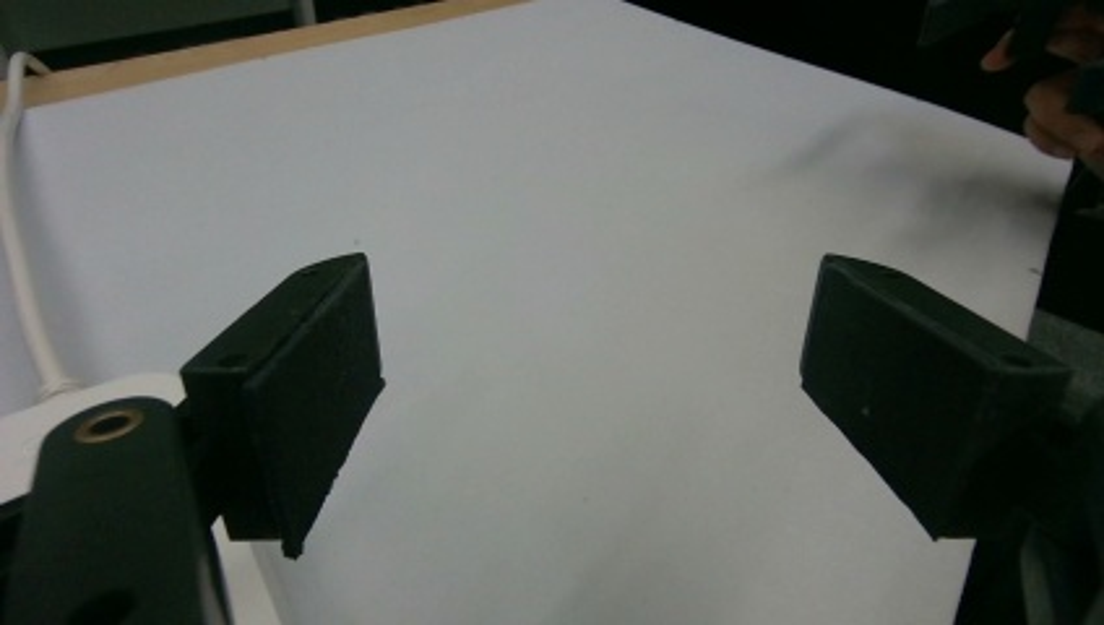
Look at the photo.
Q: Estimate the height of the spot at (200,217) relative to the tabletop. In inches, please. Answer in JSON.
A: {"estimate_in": 0}
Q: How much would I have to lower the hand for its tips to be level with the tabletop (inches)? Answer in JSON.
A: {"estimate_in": 4}
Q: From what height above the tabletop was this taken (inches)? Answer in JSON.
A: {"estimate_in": 7}
